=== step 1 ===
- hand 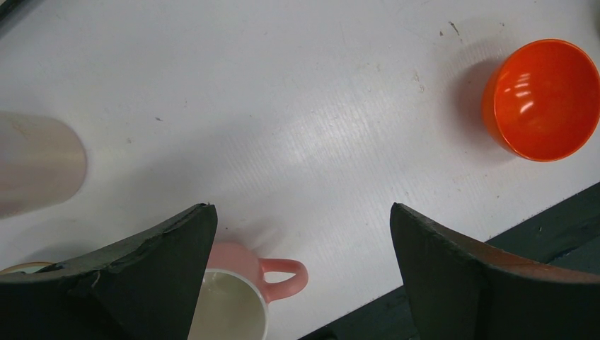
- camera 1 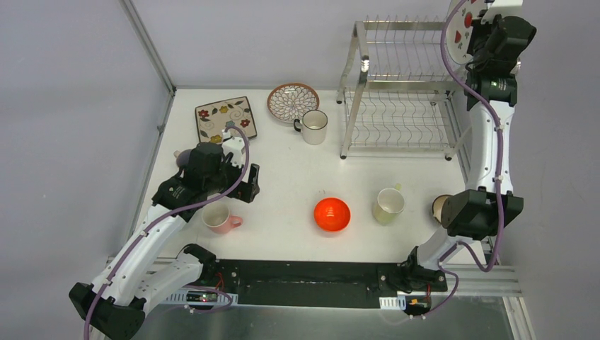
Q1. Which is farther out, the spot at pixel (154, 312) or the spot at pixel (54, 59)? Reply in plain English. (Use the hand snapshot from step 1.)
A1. Probably the spot at pixel (54, 59).

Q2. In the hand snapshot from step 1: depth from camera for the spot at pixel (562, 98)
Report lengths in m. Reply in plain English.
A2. About 0.307 metres.

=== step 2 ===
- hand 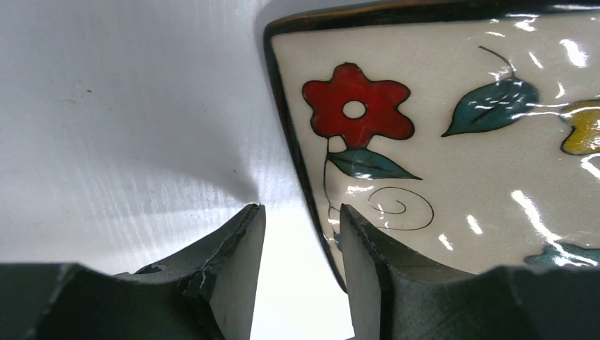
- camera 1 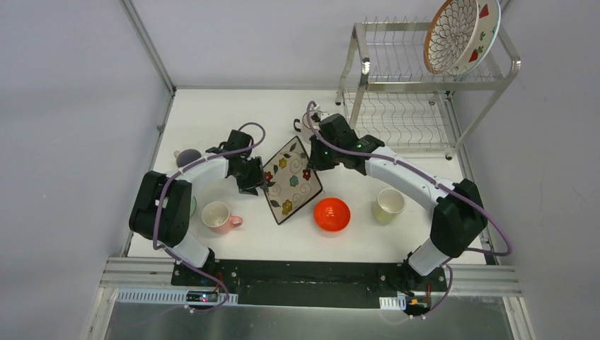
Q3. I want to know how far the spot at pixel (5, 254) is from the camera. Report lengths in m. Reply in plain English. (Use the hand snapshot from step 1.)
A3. Its depth is about 0.295 metres.

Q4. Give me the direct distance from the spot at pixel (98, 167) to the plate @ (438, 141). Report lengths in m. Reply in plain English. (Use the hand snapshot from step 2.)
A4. Roughly 0.128 metres in a straight line.

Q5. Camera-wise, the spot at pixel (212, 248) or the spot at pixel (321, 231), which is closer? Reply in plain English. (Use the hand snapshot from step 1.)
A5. The spot at pixel (212, 248) is the nearer one.

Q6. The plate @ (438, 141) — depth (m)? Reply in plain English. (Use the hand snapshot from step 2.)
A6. It's 0.120 metres away.

